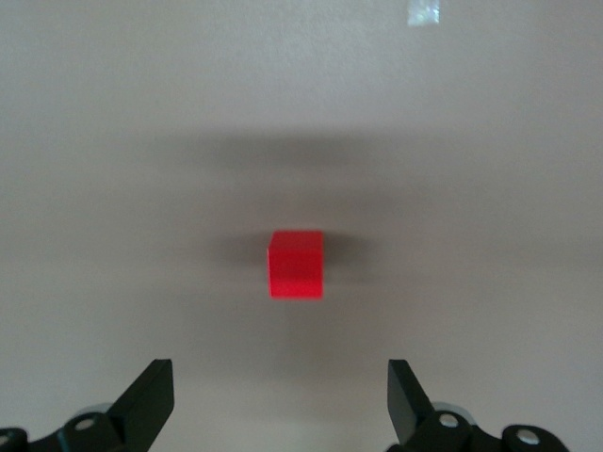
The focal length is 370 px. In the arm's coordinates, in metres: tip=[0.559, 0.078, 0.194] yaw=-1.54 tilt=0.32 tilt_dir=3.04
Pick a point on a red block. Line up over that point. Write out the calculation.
Red block: at (294, 250)
Spot straight below the gripper: (301, 214)
Gap right in the image ~ -0.004 m
Gap up in the image ~ -0.013 m
Image right, in the arm's axes = (cos(yaw), sin(yaw)) = (cos(-1.54), sin(-1.54)) = (0.031, -1.000)
Image up, in the arm's axes = (-sin(yaw), cos(yaw)) = (1.000, 0.031)
Move = gap right * image right + gap up * image up = -0.004 * (0.031, -1.000) + (-0.013) * (1.000, 0.031) = (-0.013, 0.004) m
New position = tip + move = (0.559, 0.078) + (-0.013, 0.004) = (0.546, 0.082) m
Distance to move = sqrt((-0.013)**2 + 0.004**2) = 0.014 m
Lined up before the move (within 0.02 m)? 0.014 < 0.02, so yes
